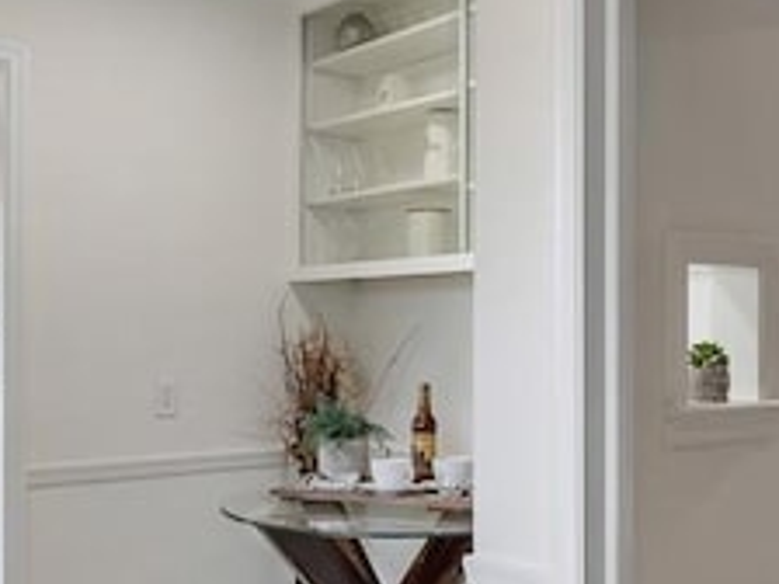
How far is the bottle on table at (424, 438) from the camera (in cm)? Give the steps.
Edge pixels: (423, 383), (423, 482)
Physical size ≈ 29.9 cm
Size in the image = 482 - 383 = 99 px
Focal length ≈ 1160 px
Depth = focal length * physical size / size in the image = 1160 * 29.9 / 99 = 350.3 cm
